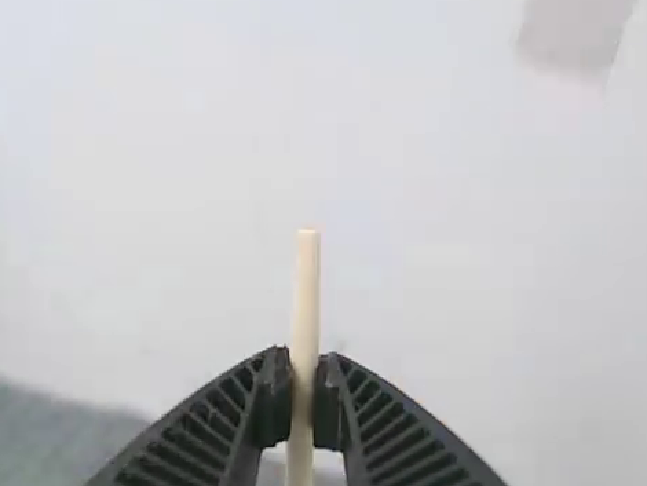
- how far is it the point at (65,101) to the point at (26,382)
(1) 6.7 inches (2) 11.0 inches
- (2) 11.0 inches
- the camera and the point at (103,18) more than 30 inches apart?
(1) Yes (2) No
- (2) No
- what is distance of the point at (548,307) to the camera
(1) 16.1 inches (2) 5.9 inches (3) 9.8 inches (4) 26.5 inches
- (1) 16.1 inches
